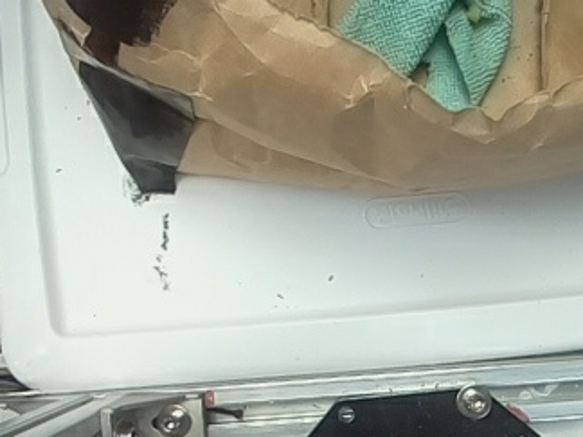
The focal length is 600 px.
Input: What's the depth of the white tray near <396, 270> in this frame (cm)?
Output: roughly 28.6 centimetres
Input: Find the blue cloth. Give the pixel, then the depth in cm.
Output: <441, 8>, 26.6 centimetres
